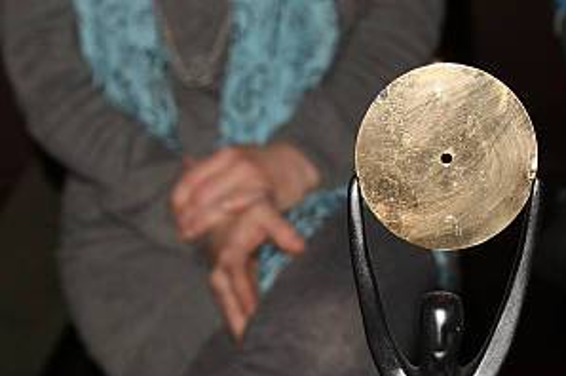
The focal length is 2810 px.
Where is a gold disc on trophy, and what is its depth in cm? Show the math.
Location: (447, 156)
Edges: (437, 249), (454, 65)
Size in the image = sqrt((454 - 437)^2 + (249 - 65)^2) = 185 px
Actual size: about 7.4 cm
Distance from the camera = focal length * actual size / size in the image = 2810 * 7.4 / 185 = 112.4 cm
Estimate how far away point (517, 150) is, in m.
1.14
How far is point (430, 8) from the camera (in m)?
1.72
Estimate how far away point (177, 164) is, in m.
1.72
